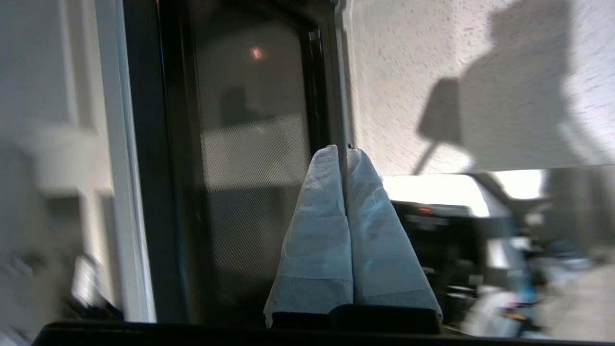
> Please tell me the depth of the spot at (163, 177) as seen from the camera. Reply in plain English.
I'd say 175 mm.
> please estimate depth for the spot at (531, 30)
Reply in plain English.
Depth: 290 mm.
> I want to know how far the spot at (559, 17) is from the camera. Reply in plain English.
About 279 mm from the camera.
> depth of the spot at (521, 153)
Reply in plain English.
304 mm.
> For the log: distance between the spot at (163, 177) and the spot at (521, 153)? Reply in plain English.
Approximately 321 mm.
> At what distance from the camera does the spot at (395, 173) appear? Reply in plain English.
Its depth is about 376 mm.
